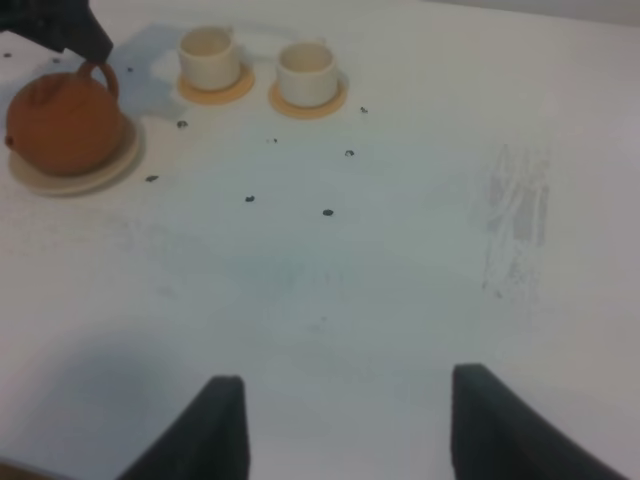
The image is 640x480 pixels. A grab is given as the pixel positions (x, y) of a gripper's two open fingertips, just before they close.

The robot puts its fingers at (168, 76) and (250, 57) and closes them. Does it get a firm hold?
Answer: Yes

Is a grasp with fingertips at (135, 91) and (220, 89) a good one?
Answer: No

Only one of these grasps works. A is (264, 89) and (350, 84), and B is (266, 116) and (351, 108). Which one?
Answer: A

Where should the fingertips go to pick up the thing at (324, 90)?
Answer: [[266, 87], [348, 83]]

